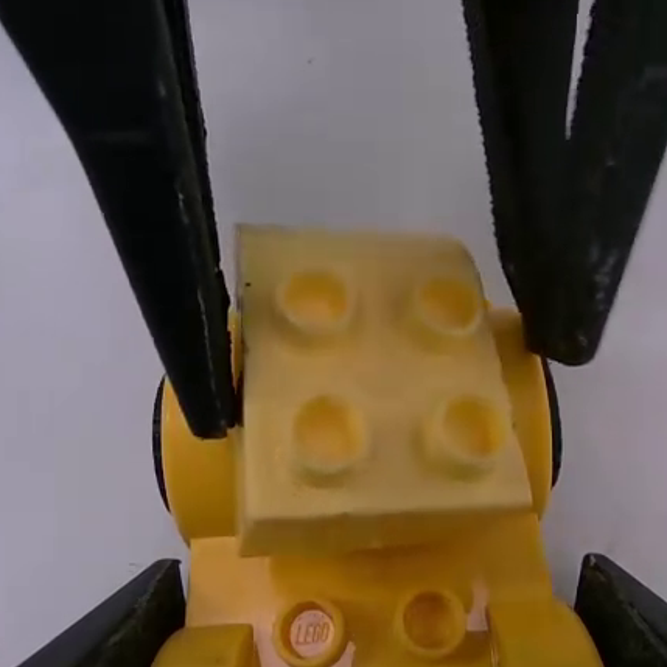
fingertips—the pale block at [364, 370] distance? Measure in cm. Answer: 4.1 centimetres
